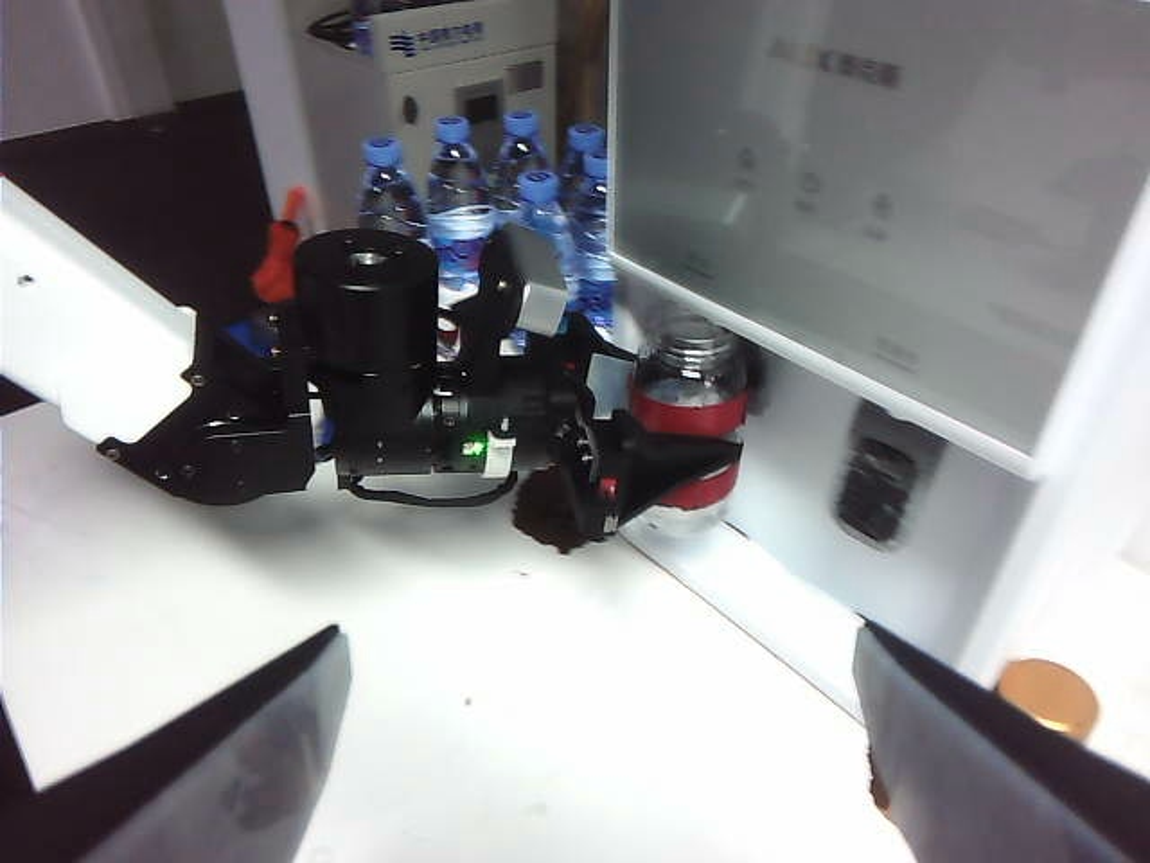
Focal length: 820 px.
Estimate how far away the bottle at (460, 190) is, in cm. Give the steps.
Actual size ≈ 16.8 cm
Edges: (460, 117), (460, 290)
Apparent size = 290 - 117 = 173 px
Depth = focal length × actual size / apparent size = 820 × 16.8 / 173 = 79.6 cm
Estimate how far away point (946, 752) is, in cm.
8.8
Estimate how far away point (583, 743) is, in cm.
45.7
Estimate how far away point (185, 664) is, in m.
0.498
